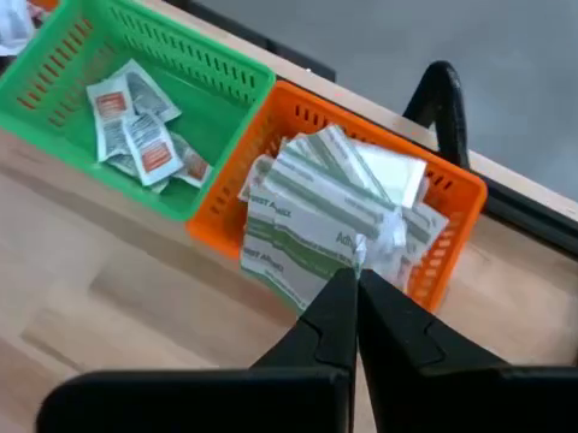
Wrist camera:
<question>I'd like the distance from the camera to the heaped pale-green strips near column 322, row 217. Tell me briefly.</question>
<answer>Its depth is about 23.2 cm.</answer>
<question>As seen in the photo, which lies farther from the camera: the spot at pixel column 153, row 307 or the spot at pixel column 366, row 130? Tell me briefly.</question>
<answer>The more distant is the spot at pixel column 153, row 307.</answer>
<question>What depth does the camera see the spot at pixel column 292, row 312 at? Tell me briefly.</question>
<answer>Somewhere near 27.5 cm.</answer>
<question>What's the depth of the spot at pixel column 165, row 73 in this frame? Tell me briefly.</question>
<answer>About 31.3 cm from the camera.</answer>
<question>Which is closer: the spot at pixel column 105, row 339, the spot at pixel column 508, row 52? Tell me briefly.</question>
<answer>The closer one is the spot at pixel column 105, row 339.</answer>
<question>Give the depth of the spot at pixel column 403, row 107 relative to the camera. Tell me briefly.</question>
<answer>Maybe 120.1 cm.</answer>
